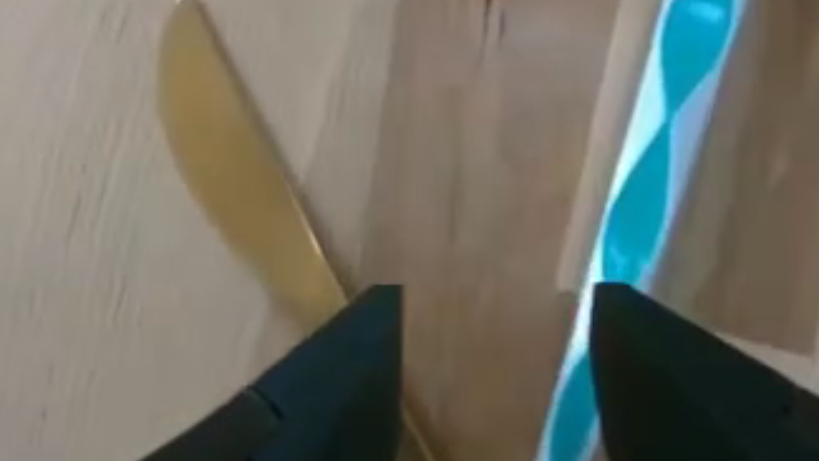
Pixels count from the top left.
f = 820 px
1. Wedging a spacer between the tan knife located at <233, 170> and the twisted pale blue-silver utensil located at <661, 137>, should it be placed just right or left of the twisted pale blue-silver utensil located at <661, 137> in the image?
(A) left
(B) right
(A) left
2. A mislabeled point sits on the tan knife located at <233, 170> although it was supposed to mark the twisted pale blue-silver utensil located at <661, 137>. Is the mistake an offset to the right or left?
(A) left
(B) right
(A) left
